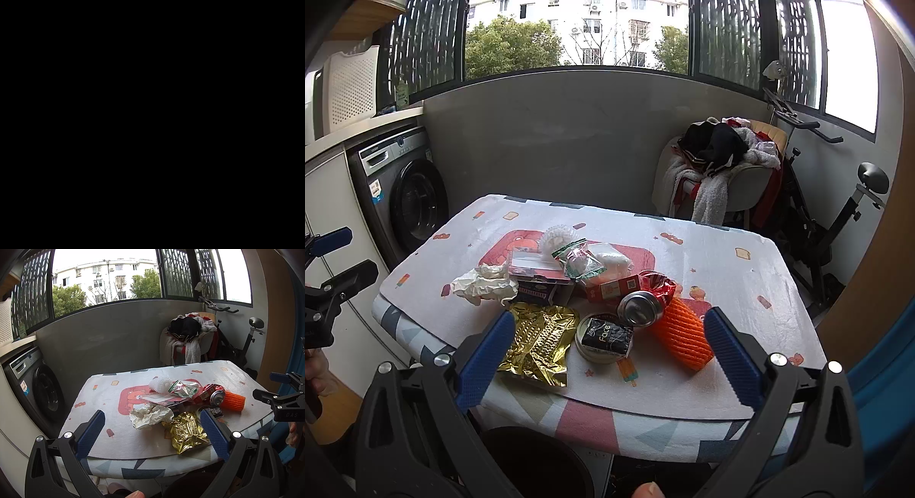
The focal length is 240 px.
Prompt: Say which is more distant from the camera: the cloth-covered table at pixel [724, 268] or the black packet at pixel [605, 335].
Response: The cloth-covered table.

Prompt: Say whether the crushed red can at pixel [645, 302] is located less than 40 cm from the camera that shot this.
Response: Yes.

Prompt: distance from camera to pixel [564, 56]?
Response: 101.9 cm.

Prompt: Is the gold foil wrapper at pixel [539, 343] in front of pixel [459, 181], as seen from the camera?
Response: Yes.

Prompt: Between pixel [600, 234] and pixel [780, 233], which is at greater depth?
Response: Pixel [780, 233].

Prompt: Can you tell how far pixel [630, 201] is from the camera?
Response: 147.8 cm.

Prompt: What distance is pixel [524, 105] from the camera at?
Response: 100.4 cm.

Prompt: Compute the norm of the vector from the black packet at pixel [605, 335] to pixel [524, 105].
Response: 118.4 cm.

